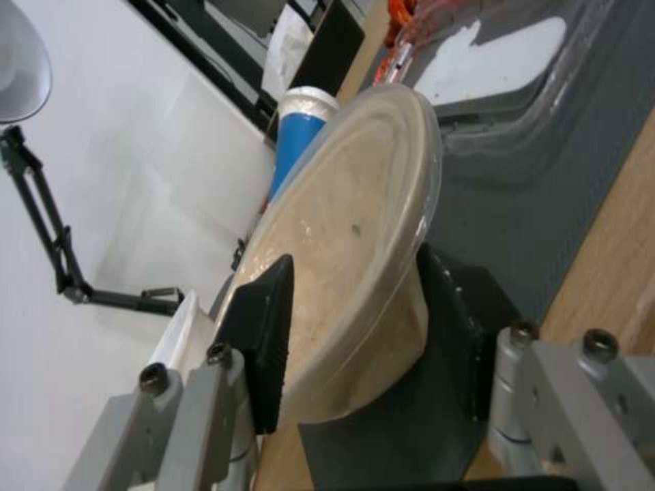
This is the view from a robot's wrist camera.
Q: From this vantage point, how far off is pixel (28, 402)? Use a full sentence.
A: The range from the camera to pixel (28, 402) is 637 millimetres.
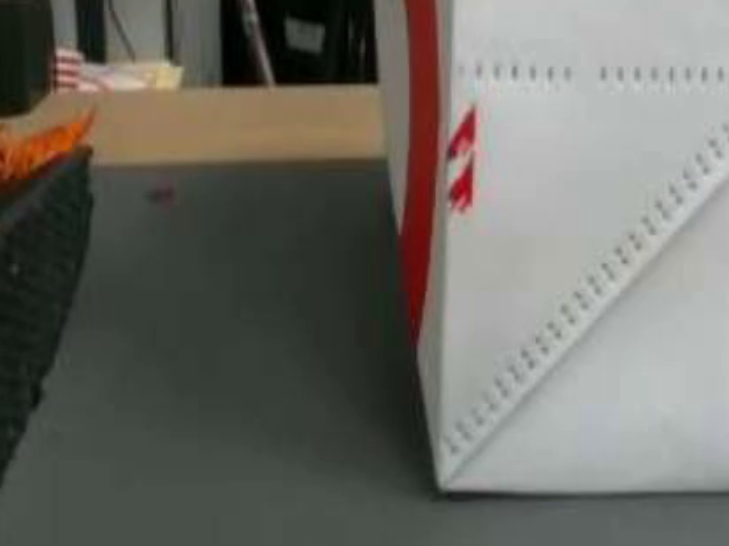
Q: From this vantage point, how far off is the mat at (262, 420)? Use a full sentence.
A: The range from the camera to the mat at (262, 420) is 300 millimetres.
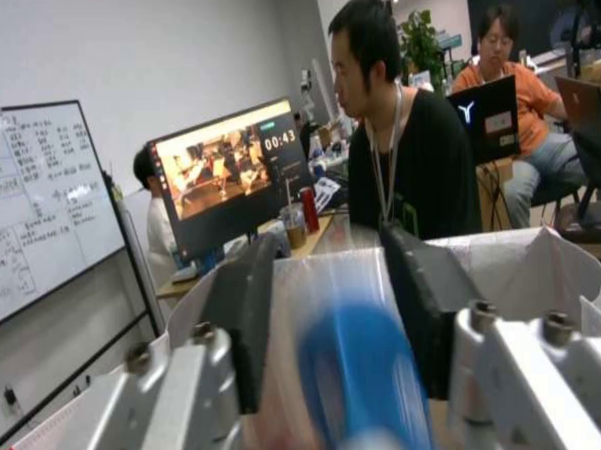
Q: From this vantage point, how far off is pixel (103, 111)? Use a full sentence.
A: The range from the camera to pixel (103, 111) is 2678 millimetres.
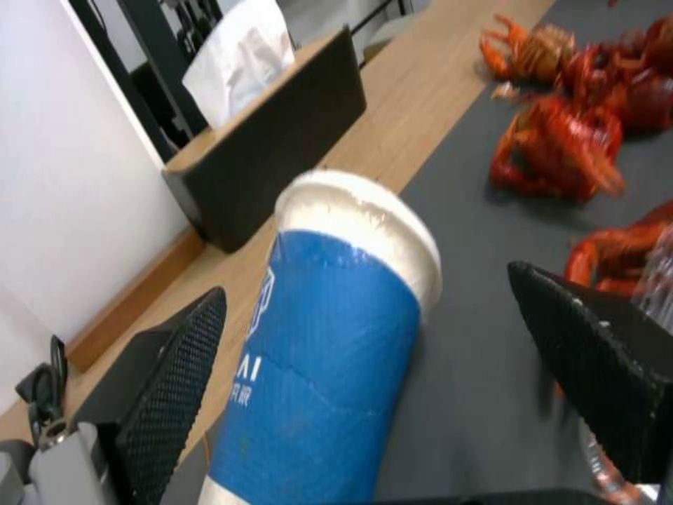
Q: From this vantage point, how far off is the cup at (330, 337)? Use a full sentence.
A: The range from the camera to the cup at (330, 337) is 142 millimetres.
